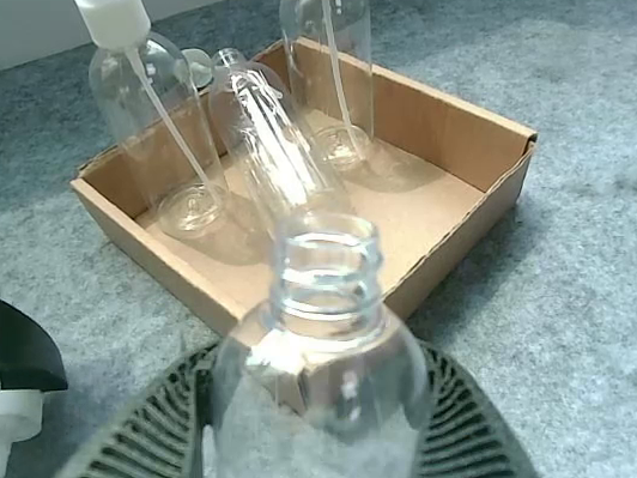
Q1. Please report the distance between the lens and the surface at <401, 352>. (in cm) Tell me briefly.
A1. 10.5 cm, roughly.

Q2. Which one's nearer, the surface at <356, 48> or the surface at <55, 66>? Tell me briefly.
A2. The surface at <356, 48>, I think.

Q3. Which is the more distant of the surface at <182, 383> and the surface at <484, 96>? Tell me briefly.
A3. Looks like the surface at <484, 96>.

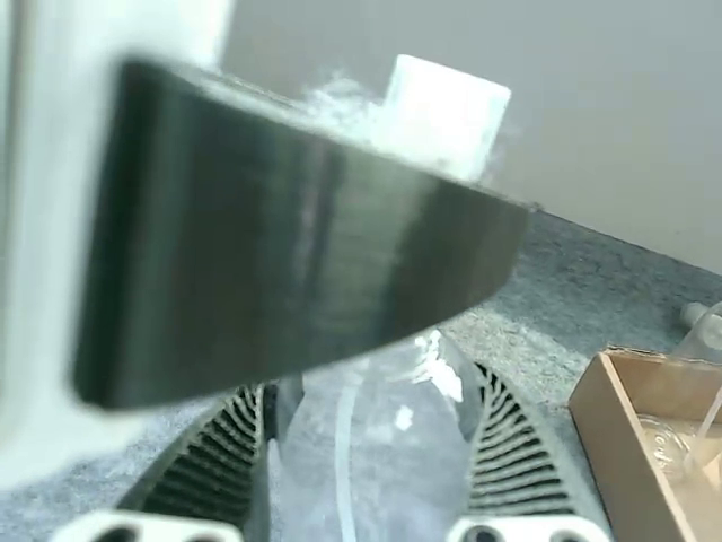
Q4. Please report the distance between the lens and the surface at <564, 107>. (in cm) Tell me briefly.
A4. 41.1 cm, roughly.

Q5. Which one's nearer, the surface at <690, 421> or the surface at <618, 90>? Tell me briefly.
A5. The surface at <690, 421>, I think.

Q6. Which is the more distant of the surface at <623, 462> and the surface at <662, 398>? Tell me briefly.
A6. Looks like the surface at <662, 398>.

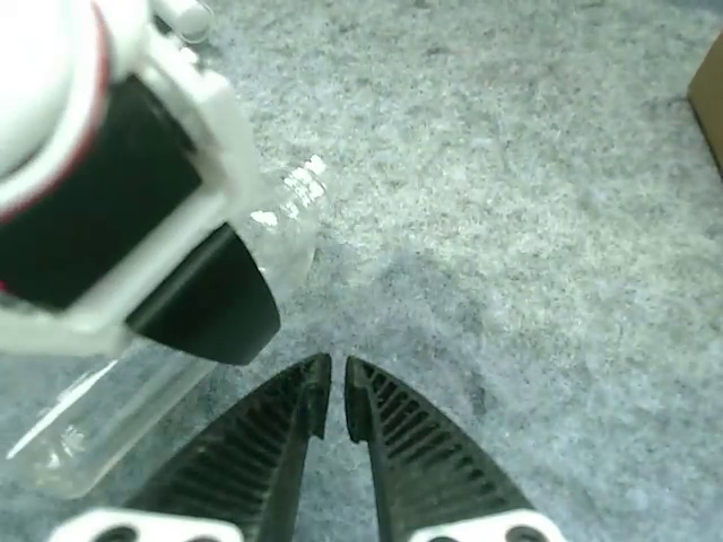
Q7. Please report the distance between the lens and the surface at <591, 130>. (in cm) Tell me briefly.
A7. 19.5 cm, roughly.

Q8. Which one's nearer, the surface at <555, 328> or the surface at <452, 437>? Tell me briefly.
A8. The surface at <452, 437>, I think.

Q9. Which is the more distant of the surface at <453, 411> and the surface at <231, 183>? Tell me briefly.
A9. Looks like the surface at <453, 411>.

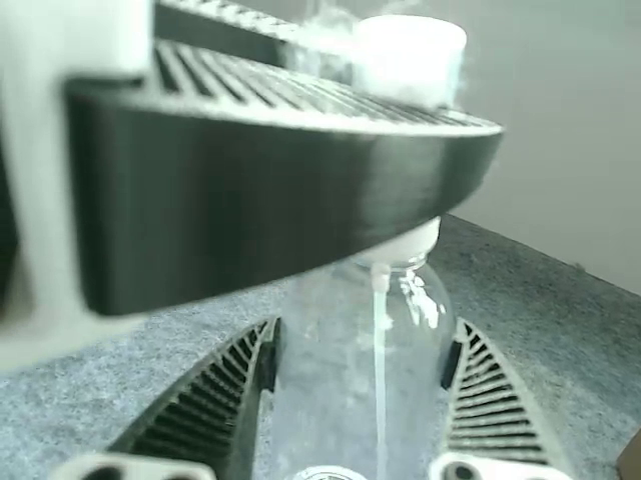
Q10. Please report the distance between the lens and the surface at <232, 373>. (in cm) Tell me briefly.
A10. 10.0 cm, roughly.

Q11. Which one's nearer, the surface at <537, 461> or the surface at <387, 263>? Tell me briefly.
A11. The surface at <537, 461>, I think.

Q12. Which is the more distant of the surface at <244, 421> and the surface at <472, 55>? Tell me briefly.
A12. Looks like the surface at <472, 55>.

